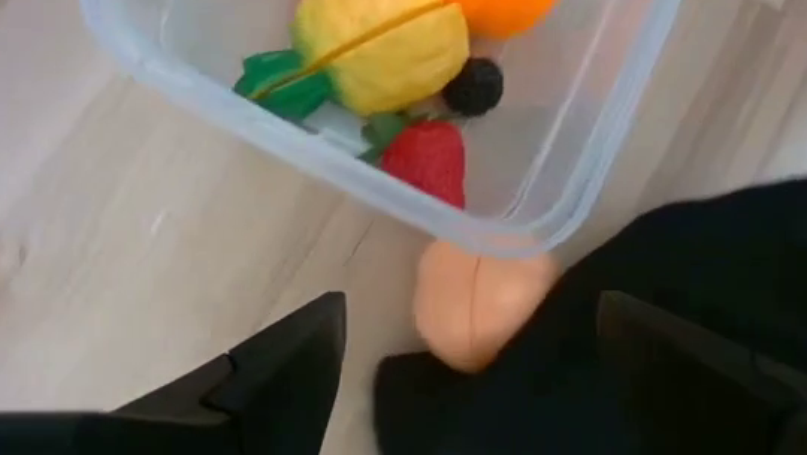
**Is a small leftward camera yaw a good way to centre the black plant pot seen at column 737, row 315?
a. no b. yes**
a

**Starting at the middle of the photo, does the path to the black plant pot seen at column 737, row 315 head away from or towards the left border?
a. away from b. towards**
a

